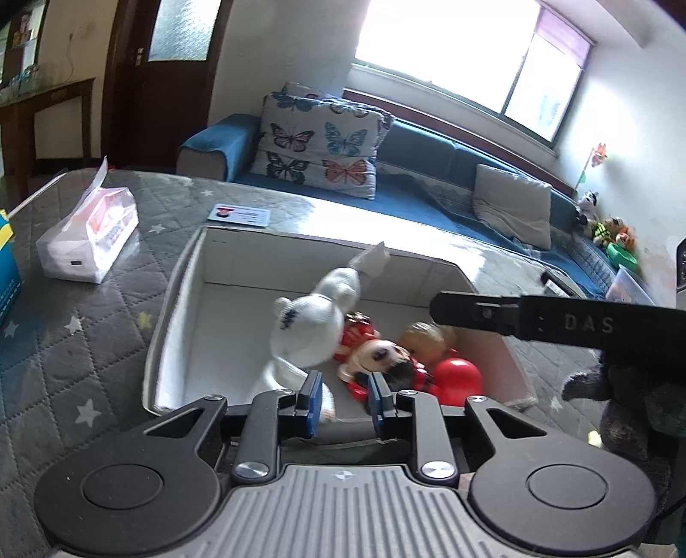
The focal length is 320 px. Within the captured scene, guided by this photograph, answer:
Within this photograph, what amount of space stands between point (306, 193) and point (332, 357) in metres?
1.21

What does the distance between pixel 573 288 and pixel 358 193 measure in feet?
3.57

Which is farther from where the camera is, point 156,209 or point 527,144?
point 527,144

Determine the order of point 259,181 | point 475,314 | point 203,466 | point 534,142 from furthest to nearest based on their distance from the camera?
point 534,142, point 259,181, point 475,314, point 203,466

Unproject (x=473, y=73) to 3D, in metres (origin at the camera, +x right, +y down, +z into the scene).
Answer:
(1.080, -1.930, 2.033)

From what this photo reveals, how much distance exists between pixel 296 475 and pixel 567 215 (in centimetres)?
255.6

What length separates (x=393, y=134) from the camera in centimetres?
161.7

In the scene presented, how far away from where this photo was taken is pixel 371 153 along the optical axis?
148.9 cm

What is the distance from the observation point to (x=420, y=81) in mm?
2071

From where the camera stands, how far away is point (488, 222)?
68.15 inches

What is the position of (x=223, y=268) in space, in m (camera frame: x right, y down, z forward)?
(-0.121, -0.032, 0.298)

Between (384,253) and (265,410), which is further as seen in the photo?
(384,253)

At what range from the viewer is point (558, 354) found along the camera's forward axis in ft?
1.31

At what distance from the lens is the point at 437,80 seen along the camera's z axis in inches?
82.71

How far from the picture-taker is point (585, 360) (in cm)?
41.3

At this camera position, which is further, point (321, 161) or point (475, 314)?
point (321, 161)

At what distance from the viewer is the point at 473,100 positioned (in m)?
2.18

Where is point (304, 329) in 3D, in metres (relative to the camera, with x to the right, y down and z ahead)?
(-0.029, 0.020, 0.222)

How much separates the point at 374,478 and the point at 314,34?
6.544 ft

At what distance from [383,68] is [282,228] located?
92.88 inches

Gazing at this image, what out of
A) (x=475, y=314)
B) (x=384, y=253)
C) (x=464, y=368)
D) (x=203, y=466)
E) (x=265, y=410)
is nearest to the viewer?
(x=203, y=466)

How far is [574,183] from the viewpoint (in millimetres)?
2095

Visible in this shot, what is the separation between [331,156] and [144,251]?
1282 millimetres
